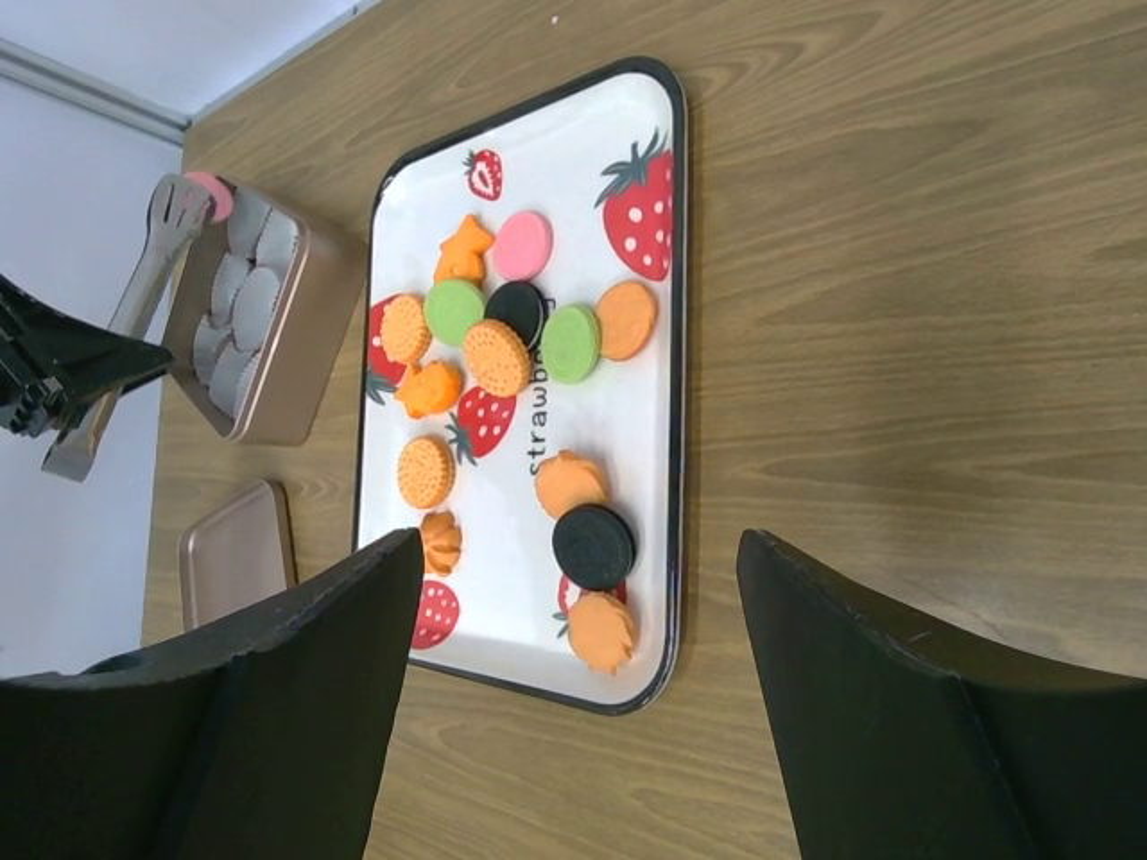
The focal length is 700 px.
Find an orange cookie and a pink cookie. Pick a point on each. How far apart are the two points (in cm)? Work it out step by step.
Orange cookie: pixel (495, 350), depth ≈ 41.2 cm
Pink cookie: pixel (524, 242), depth ≈ 43.3 cm
Offset across the image ≈ 7.1 cm
Depth offset = 43.3 - 41.2 = 2.1 cm
Straight-line distance = sqrt(offset across the image^2 + depth offset^2) = sqrt(7.1^2 + 2.1^2) = 7.4 cm
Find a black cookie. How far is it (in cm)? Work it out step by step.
Location: (595, 547)
Edges: (594, 506), (594, 590)
Size in pixels = 590 - 506 = 84 px
Physical size ≈ 4.4 cm
Depth = focal length * physical size / size in pixels = 700 * 4.4 / 84 = 36.7 cm
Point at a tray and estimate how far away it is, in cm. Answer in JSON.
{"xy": [556, 142], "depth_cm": 43.1}
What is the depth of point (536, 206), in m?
0.436
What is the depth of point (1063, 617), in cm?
25.7
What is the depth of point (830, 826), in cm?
9.7
